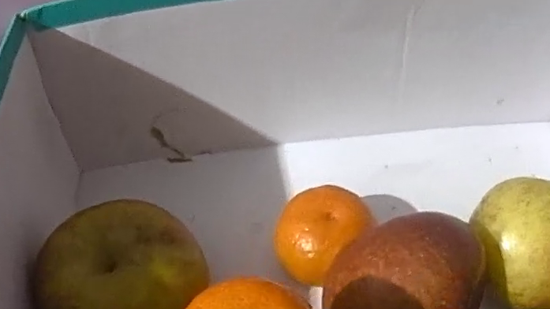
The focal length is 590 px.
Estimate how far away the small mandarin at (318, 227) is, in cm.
24.4
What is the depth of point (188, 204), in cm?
29.3
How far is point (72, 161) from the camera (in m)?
0.30
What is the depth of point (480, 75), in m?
0.28
